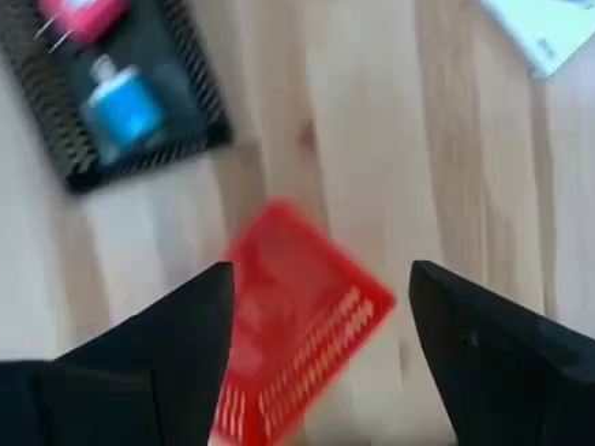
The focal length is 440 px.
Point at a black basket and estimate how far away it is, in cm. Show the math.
Position in the image: (152, 42)
Opposite edges: (18, 79), (187, 14)
Size in pixels = sqrt((187 - 18)**2 + (79 - 14)**2) = 181 px
Physical size ~ 12.2 cm
Distance from the camera = focal length * physical size / size in pixels = 440 * 12.2 / 181 = 29.7 cm
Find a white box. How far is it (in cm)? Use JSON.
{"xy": [552, 18], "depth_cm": 35.4}
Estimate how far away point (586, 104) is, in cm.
37.1
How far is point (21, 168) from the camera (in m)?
0.318
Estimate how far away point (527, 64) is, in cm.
36.0
